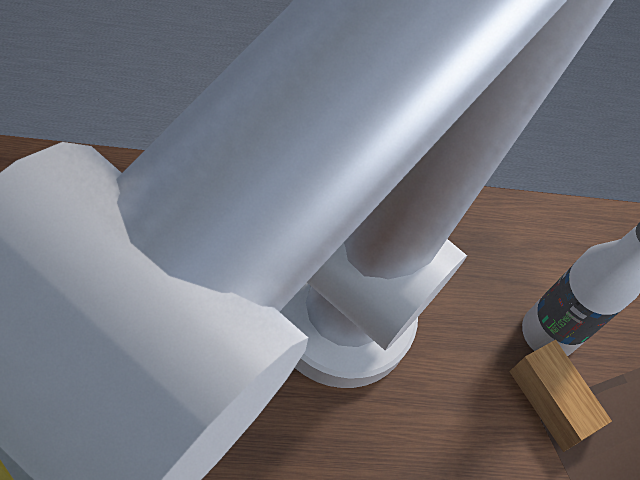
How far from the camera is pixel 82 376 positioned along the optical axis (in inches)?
13.13

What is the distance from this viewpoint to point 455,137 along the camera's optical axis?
2.129 feet

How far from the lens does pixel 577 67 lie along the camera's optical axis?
228.6 cm

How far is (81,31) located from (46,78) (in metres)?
0.137

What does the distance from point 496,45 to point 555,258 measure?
704 millimetres

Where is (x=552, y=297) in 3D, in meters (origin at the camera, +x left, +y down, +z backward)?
(-0.219, 0.054, -0.956)

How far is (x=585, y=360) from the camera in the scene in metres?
1.020

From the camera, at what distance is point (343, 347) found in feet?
3.068

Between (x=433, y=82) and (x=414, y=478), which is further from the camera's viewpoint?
(x=414, y=478)

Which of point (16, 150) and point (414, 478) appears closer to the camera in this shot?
point (414, 478)

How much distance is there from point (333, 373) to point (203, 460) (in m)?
0.546

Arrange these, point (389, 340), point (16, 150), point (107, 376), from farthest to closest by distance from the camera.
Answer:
point (16, 150)
point (389, 340)
point (107, 376)

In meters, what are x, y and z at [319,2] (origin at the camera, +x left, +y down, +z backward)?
(0.000, -0.090, -0.384)

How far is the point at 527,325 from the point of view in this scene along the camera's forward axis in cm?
101.0

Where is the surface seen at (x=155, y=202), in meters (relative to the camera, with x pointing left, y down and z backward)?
(0.059, -0.013, -0.361)

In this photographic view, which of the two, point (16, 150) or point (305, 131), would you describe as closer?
point (305, 131)

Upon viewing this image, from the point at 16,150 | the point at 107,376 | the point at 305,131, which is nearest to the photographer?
the point at 107,376

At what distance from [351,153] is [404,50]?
4.3 centimetres

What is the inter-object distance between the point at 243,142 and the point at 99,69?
5.711 ft

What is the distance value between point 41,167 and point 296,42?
10.4 cm

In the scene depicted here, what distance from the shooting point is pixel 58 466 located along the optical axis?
34.1 centimetres

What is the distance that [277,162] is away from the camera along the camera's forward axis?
1.190ft

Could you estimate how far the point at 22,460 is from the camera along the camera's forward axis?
14.02 inches
